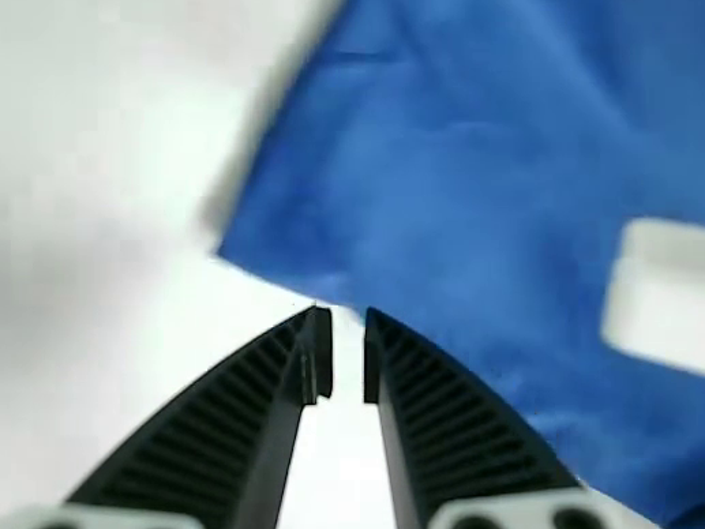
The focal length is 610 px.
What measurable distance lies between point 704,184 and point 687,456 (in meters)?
0.08

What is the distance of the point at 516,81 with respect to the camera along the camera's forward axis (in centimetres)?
15.6

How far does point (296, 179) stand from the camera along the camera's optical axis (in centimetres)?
16.0

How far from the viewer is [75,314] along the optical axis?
0.616 ft

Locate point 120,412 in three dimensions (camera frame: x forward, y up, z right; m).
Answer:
(0.198, -0.047, -0.073)

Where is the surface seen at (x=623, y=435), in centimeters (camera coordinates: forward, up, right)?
(18.4, -5.1, 8.0)

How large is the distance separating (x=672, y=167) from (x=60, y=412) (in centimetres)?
19.6

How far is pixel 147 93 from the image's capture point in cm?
16.9

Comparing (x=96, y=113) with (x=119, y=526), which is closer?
(x=119, y=526)

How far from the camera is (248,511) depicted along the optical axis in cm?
8.7

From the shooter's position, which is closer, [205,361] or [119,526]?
[119,526]

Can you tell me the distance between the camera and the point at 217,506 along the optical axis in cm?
8.2

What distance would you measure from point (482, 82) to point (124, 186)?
0.10 meters

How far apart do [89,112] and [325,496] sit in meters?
0.14

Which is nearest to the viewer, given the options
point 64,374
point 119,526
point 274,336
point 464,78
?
point 119,526

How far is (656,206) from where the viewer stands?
6.68 inches

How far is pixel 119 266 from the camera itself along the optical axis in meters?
0.18

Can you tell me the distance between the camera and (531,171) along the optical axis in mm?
165

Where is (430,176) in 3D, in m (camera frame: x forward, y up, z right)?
(0.164, 0.024, 0.021)

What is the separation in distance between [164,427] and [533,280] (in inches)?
4.52

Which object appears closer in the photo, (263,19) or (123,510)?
(123,510)

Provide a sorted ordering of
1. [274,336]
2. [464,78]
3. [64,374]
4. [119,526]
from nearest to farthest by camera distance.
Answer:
[119,526]
[274,336]
[464,78]
[64,374]
